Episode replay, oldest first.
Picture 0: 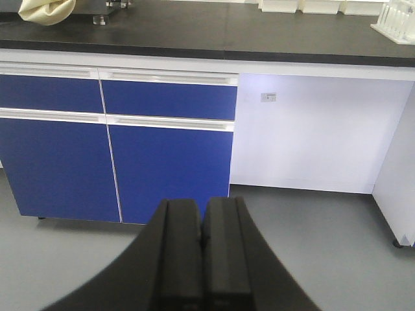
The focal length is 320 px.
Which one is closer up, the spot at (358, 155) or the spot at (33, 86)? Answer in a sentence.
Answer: In the depth comparison of the spot at (358, 155) and the spot at (33, 86), the closer one is the spot at (33, 86).
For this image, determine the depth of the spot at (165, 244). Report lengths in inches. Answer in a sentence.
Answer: Relative to the camera, the spot at (165, 244) sits at a depth of 3.5 inches.
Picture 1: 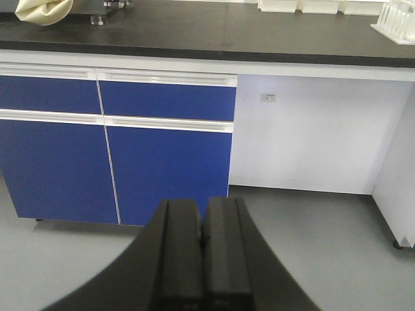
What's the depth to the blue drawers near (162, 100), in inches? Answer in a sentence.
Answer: Measured from the camera, the blue drawers near (162, 100) is 36.1 inches away.
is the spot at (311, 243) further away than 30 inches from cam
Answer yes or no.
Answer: yes
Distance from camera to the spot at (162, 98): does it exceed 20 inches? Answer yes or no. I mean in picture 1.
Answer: yes
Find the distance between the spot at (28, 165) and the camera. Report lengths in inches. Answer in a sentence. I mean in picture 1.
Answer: Seen from the camera, the spot at (28, 165) lies at a depth of 42.9 inches.
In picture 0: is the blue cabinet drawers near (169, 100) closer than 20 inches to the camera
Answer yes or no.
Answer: no
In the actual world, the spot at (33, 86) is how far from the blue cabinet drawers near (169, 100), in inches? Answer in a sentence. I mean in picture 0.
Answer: The direct distance between the spot at (33, 86) and the blue cabinet drawers near (169, 100) works out to 15.8 inches.
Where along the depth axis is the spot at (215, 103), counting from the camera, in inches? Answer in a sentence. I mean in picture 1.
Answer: The estimated depth of the spot at (215, 103) from the camera is 35.7 inches.
